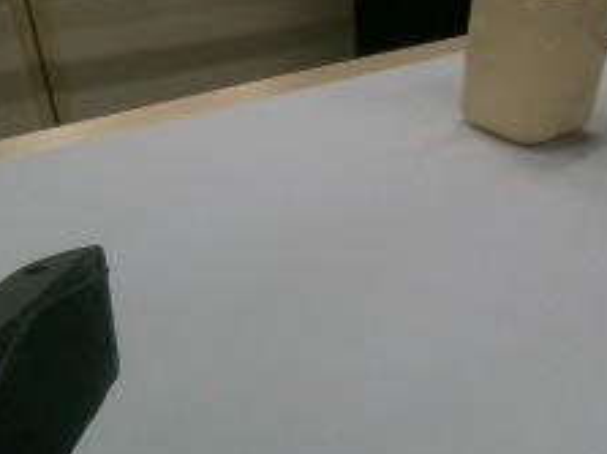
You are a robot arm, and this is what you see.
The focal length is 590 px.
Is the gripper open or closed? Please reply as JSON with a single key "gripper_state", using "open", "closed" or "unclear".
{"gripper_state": "unclear"}
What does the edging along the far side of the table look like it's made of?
Light-coloured wood
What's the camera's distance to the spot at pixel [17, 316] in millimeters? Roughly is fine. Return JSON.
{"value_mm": 71}
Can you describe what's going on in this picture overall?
A mostly bare, pale grey-white tabletop fills the view, with a light wood-coloured edge along its far side. A cream-coloured container-like object with rounded corners stands at the upper right, partly cut off by the frame, and a dark gripper finger pokes in from the lower left. Beyond the table are beige panels and a dark area.
